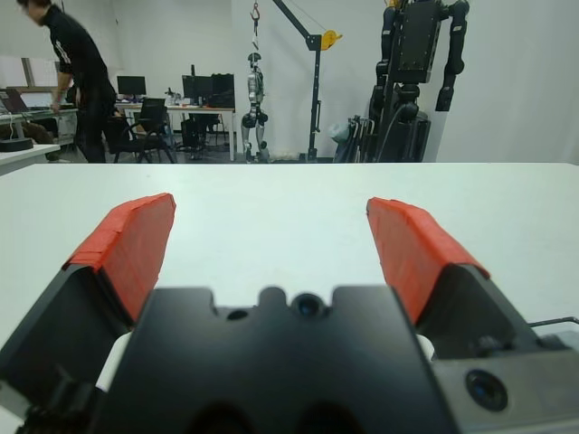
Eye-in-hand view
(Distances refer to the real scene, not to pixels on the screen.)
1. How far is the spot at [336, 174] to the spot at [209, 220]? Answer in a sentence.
The Euclidean distance from the spot at [336, 174] to the spot at [209, 220] measures 0.38 m.
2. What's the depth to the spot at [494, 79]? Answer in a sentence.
The scene depth at the spot at [494, 79] is 2.06 m.
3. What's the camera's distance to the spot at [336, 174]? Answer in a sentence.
From the viewpoint of this photo, the spot at [336, 174] is 0.65 m away.
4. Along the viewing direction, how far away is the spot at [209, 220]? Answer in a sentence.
The spot at [209, 220] lies at roughly 0.39 m from the camera.
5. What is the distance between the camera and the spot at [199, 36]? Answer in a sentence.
From the lens, the spot at [199, 36] is about 3.02 m away.
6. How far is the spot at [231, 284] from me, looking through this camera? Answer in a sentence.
From the lens, the spot at [231, 284] is about 0.26 m away.
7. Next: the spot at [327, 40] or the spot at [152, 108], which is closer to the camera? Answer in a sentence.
Between the spot at [327, 40] and the spot at [152, 108], the one more in the foreground is the spot at [327, 40].
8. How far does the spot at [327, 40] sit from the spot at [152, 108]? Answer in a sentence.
Measured point to point, the spot at [152, 108] and the spot at [327, 40] are 1.70 m apart.
